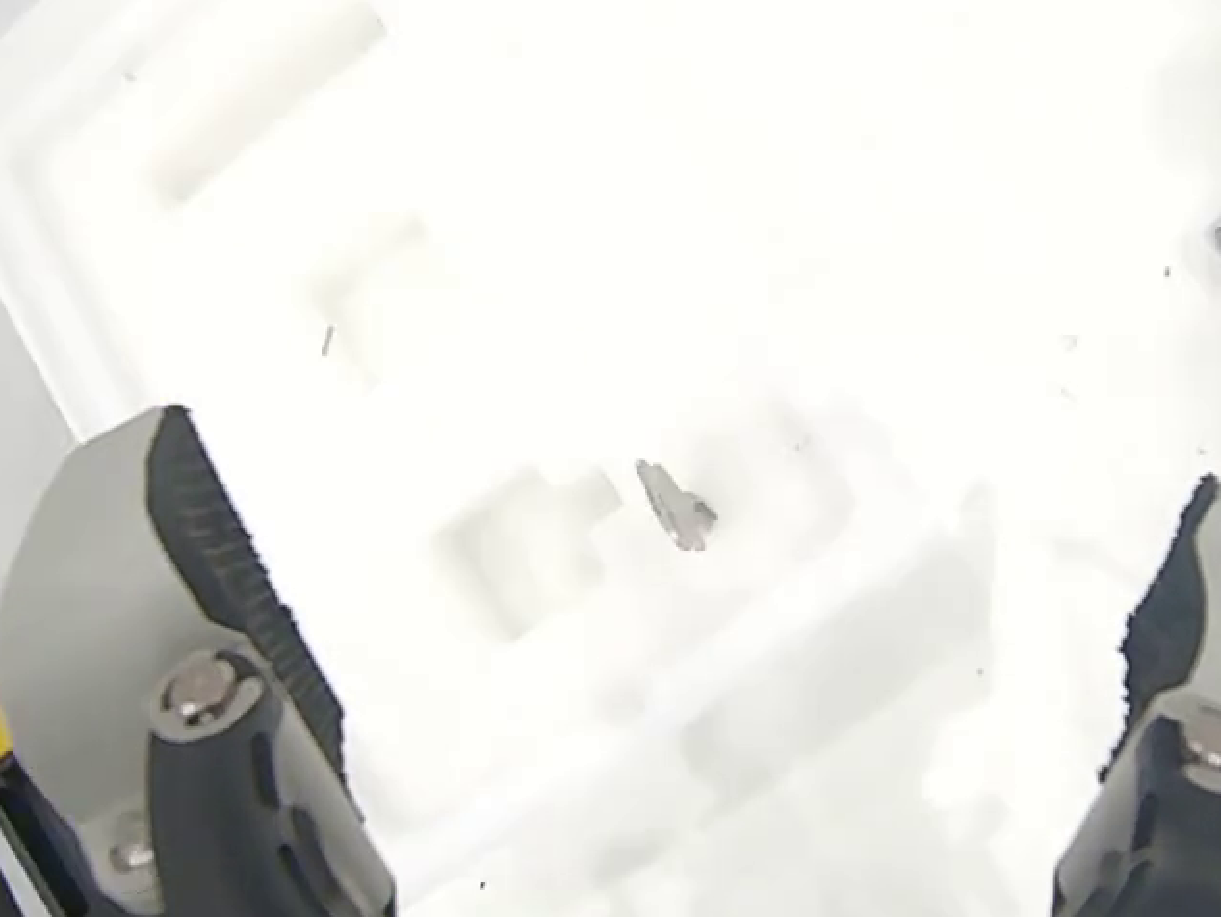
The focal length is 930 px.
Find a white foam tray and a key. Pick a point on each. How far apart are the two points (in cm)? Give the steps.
White foam tray: pixel (305, 178), depth ≈ 29.3 cm
Key: pixel (682, 503), depth ≈ 25.7 cm
Difference across the image ≈ 15.9 cm
Depth difference = 29.3 - 25.7 = 3.6 cm
Distance = √(difference across the image² + depth difference²) = √(15.9² + 3.6²) = 16.3 cm
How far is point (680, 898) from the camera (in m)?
0.289
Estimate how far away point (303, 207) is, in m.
0.292
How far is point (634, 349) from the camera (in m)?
0.261
